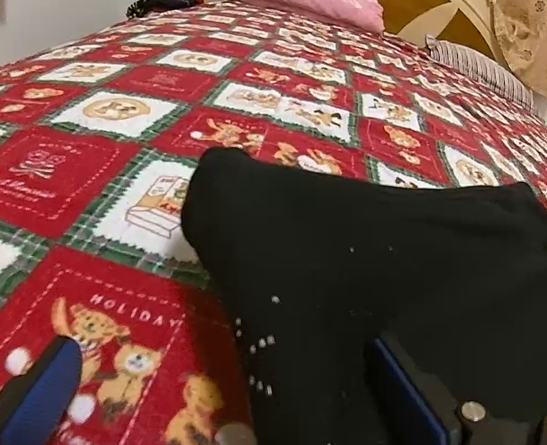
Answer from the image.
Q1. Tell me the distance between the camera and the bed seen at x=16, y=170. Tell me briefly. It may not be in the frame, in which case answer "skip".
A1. Approximately 166 mm.

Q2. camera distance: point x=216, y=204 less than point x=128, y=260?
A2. Yes.

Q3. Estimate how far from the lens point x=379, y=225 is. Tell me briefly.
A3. Around 142 mm.

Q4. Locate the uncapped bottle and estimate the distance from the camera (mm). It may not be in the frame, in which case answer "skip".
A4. skip

